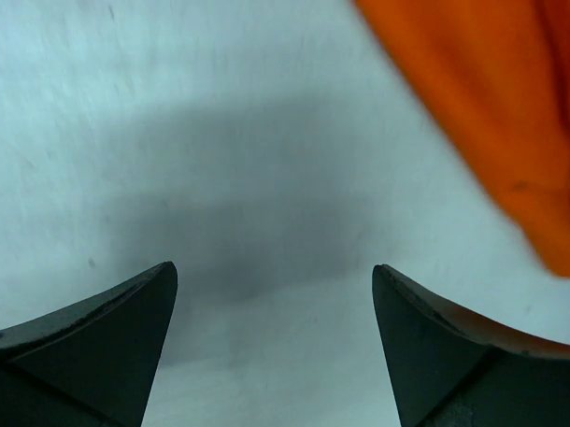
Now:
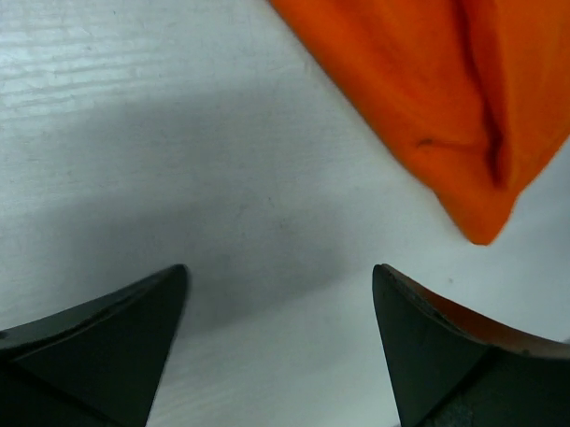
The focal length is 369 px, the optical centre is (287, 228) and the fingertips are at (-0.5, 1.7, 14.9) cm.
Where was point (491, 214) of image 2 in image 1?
out of view
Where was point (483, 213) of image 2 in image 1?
[568, 249]
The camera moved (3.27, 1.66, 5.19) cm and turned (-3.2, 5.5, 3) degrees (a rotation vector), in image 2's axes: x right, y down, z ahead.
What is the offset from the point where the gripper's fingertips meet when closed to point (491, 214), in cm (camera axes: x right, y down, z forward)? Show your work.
In image 1: out of view, so can't triangulate
Estimated depth ≈ 20.3 cm
Right of the camera = (x - centre x) * depth / focal length = (491 - 287) * 20.3 / 369 = 11.2 cm
Down from the camera = (y - centre y) * depth / focal length = (214 - 228) * 20.3 / 369 = -0.8 cm
From the fingertips = (right, down, depth) - fingertips = (11.2, -0.8, 20.3) - (-0.5, 1.7, 14.9) = (11.7, -2.5, 5.4) cm
Between the fingers? no
